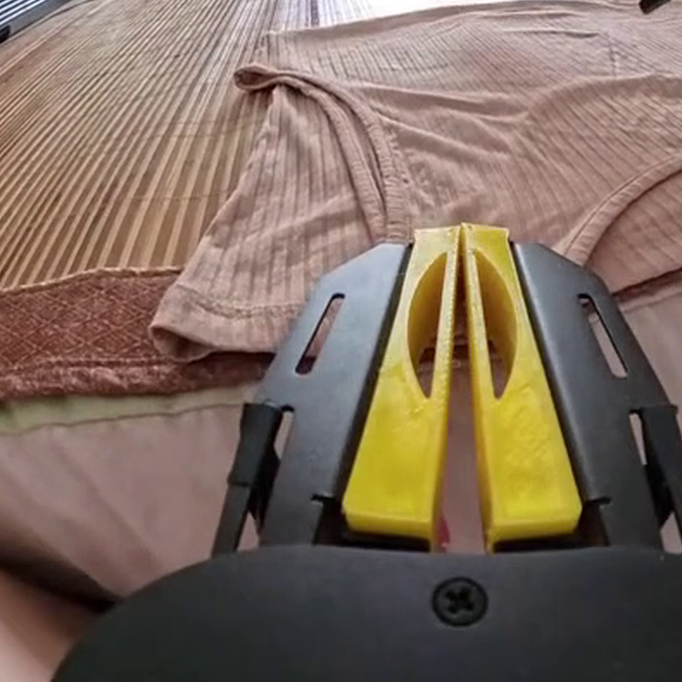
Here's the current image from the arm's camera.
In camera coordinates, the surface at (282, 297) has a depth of 24.5 centimetres.
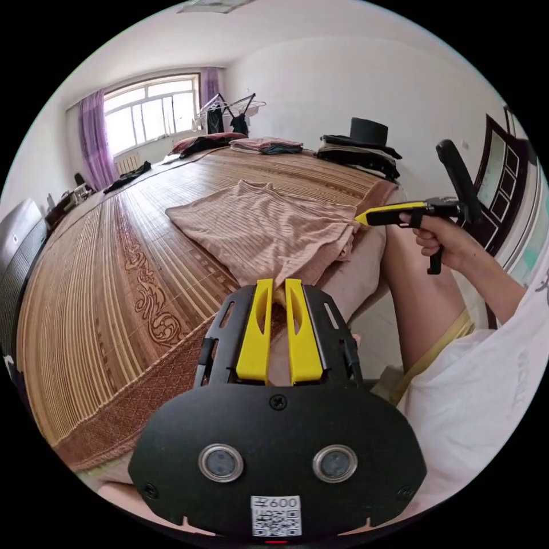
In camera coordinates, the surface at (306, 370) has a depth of 6.4 centimetres.
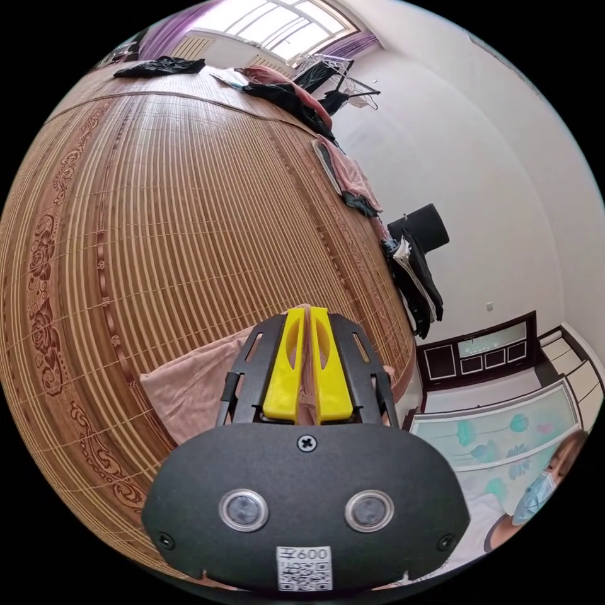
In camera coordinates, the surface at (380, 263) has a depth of 82.2 centimetres.
